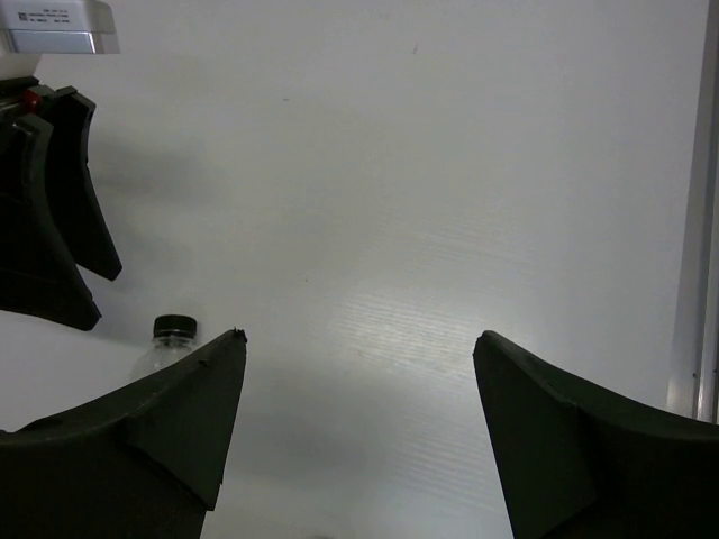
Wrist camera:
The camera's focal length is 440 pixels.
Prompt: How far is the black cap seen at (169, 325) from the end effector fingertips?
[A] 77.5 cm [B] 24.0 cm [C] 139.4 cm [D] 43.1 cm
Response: [B] 24.0 cm

